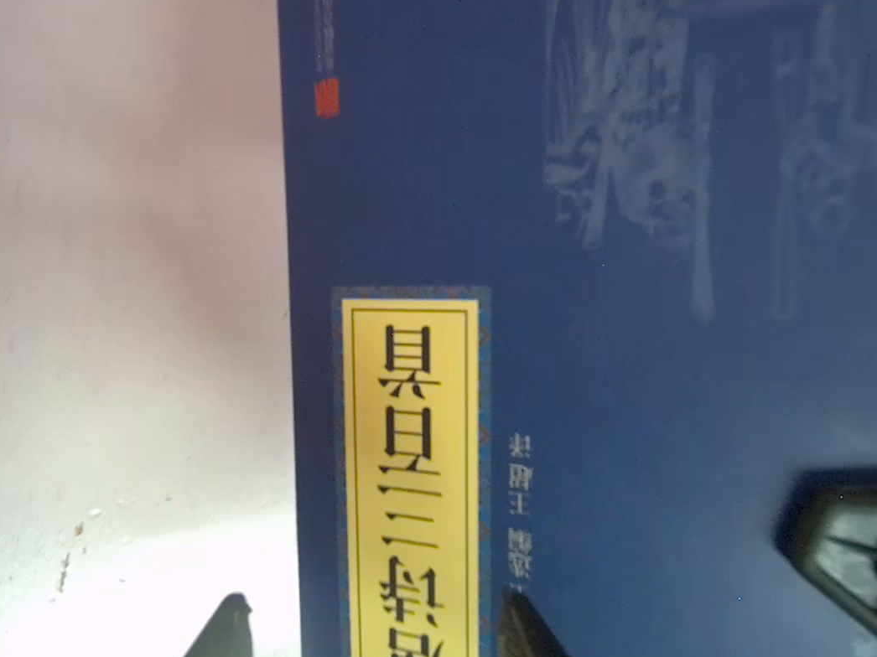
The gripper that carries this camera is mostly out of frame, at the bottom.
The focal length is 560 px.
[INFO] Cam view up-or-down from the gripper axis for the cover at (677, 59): Up.
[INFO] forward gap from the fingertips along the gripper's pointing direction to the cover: 5 centimeters.
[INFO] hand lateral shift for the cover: Right: 5 centimeters.
